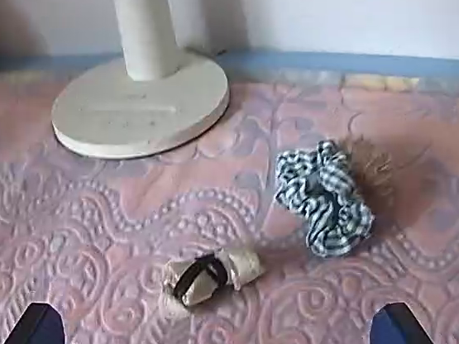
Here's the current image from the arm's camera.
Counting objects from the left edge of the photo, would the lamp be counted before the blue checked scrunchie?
yes
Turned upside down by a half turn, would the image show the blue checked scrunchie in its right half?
no
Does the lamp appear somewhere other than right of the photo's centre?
yes
